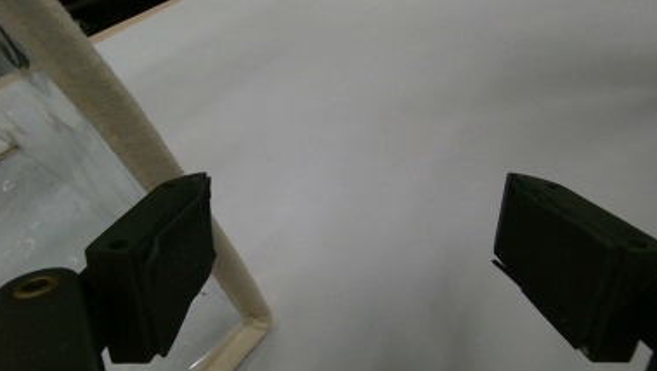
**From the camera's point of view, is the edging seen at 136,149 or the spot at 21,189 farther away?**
The spot at 21,189

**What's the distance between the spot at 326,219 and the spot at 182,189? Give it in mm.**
108 millimetres

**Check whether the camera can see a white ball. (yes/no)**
No

